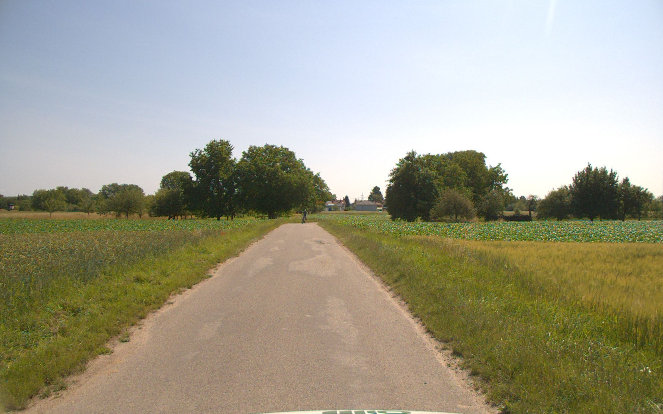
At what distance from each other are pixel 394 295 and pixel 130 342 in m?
4.59

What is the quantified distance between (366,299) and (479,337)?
10.6 ft

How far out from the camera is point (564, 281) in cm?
941

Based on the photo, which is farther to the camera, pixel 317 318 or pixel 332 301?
pixel 332 301

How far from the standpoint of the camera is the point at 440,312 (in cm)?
749

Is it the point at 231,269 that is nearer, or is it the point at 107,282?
the point at 107,282

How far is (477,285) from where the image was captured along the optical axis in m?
9.18

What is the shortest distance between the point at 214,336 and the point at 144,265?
693cm

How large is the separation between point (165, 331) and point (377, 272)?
6.11 meters

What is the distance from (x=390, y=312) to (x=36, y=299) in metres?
5.08

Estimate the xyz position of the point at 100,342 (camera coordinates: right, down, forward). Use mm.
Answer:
(-2723, 1525, 6425)

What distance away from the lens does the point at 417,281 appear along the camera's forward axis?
10029 millimetres

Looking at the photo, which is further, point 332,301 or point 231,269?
point 231,269

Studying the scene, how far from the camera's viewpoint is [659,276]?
41.6 ft

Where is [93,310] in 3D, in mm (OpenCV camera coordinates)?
(-3521, 1468, 8044)

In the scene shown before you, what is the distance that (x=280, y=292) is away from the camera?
394 inches

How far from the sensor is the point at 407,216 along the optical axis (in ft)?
258

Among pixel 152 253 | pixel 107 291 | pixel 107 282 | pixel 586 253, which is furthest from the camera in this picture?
pixel 586 253

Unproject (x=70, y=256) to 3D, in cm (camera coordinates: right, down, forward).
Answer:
(-613, 116, 1283)

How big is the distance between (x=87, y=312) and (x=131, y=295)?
4.79ft

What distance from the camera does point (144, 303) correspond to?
850cm

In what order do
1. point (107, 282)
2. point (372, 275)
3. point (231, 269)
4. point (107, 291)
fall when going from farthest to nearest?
point (231, 269) → point (372, 275) → point (107, 282) → point (107, 291)

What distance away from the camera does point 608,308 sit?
6510 millimetres
